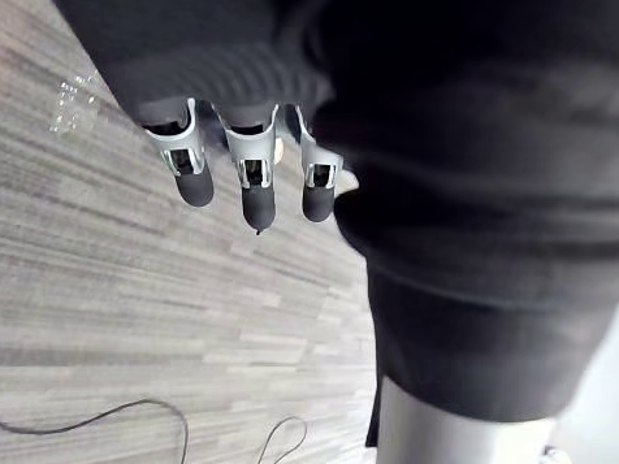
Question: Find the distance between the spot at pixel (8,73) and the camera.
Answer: 51.2 centimeters

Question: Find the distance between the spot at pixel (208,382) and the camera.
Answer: 92.3 centimeters

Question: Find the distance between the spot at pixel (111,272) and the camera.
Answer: 67.8 centimeters

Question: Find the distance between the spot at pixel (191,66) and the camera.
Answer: 8.7 centimeters

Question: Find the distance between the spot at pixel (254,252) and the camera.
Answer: 92.1 centimeters

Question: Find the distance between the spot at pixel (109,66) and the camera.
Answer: 9.1 centimeters

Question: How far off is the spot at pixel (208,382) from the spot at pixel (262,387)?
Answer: 21.1 centimeters

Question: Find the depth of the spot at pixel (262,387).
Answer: 108.5 centimeters

